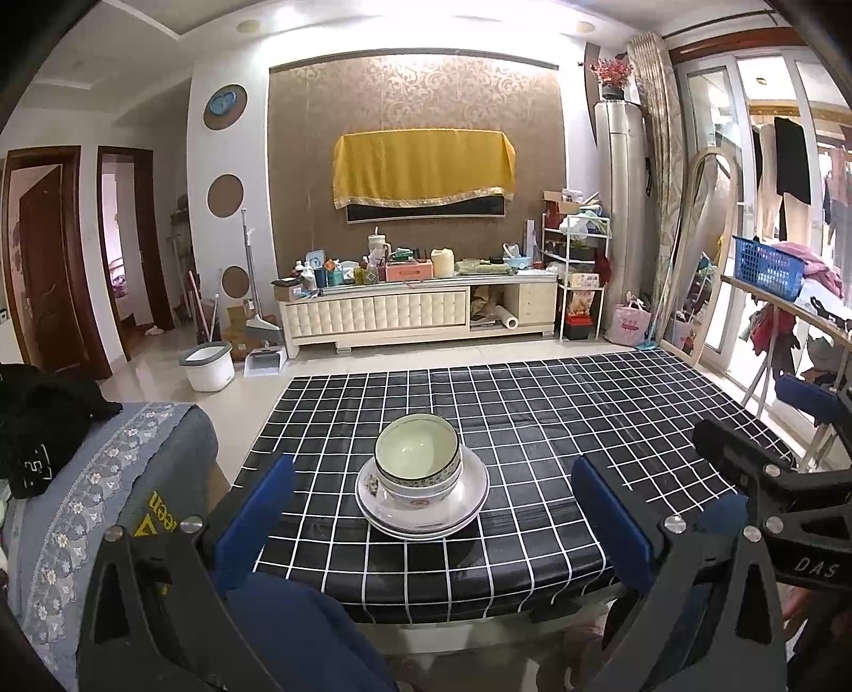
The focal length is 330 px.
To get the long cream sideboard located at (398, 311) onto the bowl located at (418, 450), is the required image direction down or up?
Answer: down
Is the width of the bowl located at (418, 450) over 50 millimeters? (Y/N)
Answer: Y
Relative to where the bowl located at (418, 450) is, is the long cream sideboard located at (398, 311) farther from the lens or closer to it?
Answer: farther
